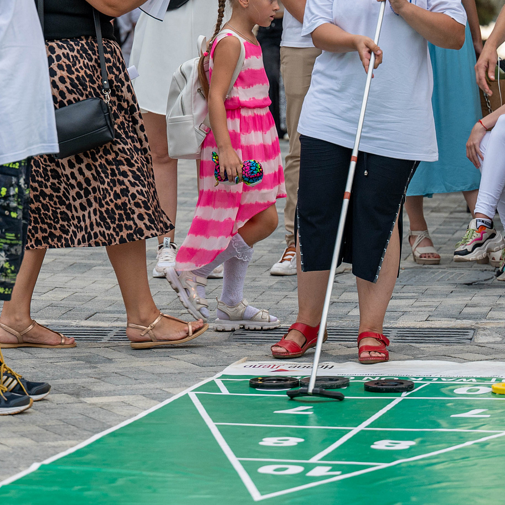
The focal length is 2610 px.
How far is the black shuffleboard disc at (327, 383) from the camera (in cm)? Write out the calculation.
Edges: (300, 383), (349, 383)
Physical size ≈ 18.4 cm
Apparent size = 349 - 300 = 49 px
Depth = focal length * physical size / apparent size = 2610 * 18.4 / 49 = 980.1 cm
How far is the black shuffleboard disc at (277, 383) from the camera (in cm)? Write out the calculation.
Edges: (249, 383), (300, 383)
Physical size ≈ 19.6 cm
Apparent size = 300 - 249 = 51 px
Depth = focal length * physical size / apparent size = 2610 * 19.6 / 51 = 1003.1 cm
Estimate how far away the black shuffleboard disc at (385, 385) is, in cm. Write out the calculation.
Edges: (364, 385), (413, 385)
Physical size ≈ 18.7 cm
Apparent size = 413 - 364 = 49 px
Depth = focal length * physical size / apparent size = 2610 * 18.7 / 49 = 996.1 cm
